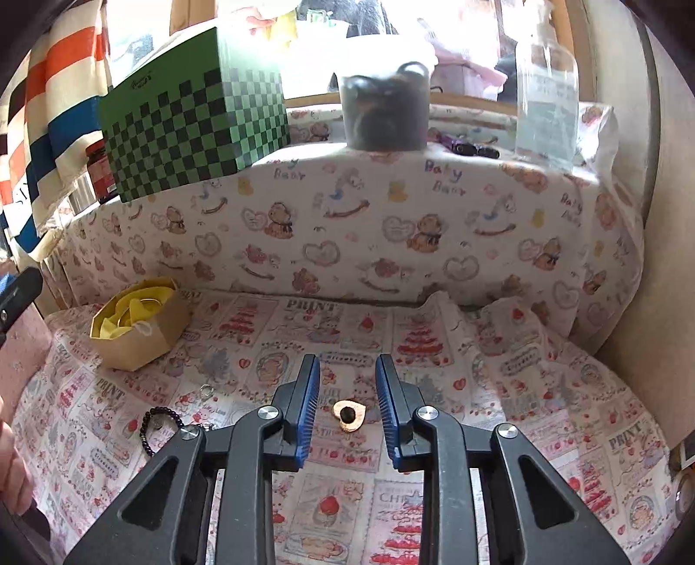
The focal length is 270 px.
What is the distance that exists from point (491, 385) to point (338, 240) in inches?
6.90

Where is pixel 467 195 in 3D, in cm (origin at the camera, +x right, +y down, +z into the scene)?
(9.8, -8.0, 19.3)

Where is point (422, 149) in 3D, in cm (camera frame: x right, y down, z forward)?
(6.6, -12.7, 20.5)

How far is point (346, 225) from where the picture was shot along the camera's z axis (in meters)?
0.23

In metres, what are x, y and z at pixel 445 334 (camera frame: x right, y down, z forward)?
(0.082, 0.034, 0.211)

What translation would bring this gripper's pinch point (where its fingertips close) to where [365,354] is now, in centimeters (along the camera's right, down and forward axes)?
(1.4, 1.4, 8.9)

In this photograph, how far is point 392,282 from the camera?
26.1 centimetres

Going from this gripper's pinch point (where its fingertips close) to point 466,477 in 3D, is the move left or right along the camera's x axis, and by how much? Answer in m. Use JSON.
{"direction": "right", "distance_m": 0.027}

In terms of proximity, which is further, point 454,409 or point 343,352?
point 343,352

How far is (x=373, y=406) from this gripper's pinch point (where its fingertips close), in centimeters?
6.8

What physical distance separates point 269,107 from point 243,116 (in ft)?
0.19

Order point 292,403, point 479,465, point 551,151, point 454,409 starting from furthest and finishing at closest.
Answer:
point 551,151 → point 454,409 → point 292,403 → point 479,465

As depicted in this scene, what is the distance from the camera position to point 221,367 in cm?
20.9

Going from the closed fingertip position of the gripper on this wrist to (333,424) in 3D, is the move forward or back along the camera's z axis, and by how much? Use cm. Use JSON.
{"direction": "forward", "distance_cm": 3.9}

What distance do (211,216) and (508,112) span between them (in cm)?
37.9

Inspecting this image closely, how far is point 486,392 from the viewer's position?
6.16 inches

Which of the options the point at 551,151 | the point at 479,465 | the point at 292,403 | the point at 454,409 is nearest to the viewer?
the point at 479,465

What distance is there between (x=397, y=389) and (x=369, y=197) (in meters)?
0.17

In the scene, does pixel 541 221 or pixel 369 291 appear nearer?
pixel 541 221

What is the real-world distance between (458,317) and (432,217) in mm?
88

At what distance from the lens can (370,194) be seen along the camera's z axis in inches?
8.21

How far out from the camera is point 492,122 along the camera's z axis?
0.24m

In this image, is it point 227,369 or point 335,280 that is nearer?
point 227,369

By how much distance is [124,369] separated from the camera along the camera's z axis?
0.622 ft

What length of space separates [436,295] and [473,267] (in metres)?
0.04

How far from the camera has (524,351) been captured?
7.37 inches

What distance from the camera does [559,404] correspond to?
143 mm
